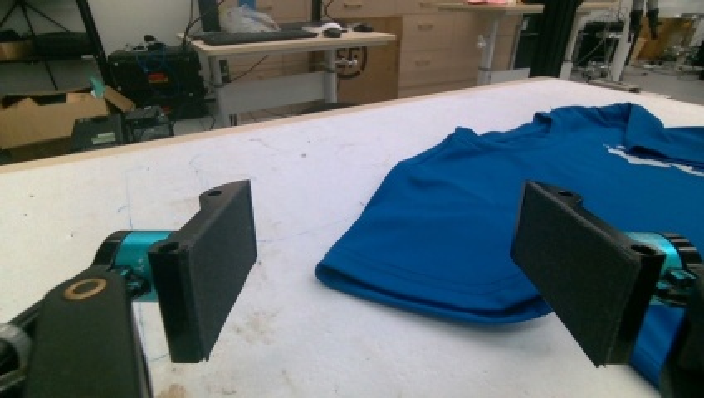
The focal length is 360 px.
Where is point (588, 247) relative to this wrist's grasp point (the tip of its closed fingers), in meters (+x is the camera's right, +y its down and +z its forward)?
(0.041, 0.003, -0.037)

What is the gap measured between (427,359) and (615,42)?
403.5 centimetres

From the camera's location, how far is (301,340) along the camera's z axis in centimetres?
15.9

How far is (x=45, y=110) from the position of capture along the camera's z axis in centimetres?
153.1

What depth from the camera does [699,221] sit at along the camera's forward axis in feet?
0.78

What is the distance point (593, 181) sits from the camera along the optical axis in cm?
28.6

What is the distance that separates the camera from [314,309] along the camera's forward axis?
175 mm

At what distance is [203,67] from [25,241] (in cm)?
277.5

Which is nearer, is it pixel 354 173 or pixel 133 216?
pixel 133 216

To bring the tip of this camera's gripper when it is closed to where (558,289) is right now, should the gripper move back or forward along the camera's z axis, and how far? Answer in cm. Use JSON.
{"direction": "back", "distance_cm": 2.7}

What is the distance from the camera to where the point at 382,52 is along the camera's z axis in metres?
2.43

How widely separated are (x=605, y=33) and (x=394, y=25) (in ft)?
6.84

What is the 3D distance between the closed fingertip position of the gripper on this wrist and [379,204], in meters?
0.14

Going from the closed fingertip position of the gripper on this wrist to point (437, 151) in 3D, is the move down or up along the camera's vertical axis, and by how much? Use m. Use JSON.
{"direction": "up", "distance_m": 0.050}

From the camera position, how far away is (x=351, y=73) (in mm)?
2314

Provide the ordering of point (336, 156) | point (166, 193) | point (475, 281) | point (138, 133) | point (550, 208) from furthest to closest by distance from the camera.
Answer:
point (138, 133) → point (336, 156) → point (166, 193) → point (475, 281) → point (550, 208)

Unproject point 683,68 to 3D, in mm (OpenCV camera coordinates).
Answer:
(3290, -1297, 3562)

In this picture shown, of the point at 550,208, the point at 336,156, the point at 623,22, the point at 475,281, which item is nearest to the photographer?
the point at 550,208

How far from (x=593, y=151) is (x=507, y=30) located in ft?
8.91

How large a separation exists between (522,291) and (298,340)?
0.11m

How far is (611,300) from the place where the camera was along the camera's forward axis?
69 mm

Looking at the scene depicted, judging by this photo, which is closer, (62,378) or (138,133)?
(62,378)

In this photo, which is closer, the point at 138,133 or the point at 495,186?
the point at 495,186

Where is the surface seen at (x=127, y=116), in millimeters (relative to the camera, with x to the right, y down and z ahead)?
(-928, -339, 1474)

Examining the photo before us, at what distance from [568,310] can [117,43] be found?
2921 millimetres

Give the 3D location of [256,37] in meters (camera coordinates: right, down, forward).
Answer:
(-0.360, -0.609, 1.349)

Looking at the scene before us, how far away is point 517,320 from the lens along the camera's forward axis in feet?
0.53
